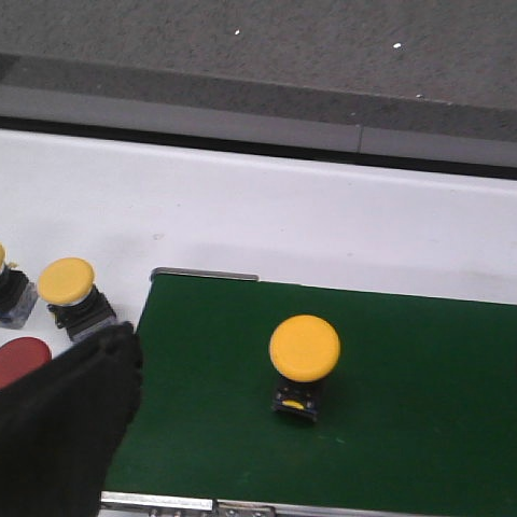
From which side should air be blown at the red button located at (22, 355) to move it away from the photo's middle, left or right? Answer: Right
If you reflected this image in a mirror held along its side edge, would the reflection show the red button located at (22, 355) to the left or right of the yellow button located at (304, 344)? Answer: Right
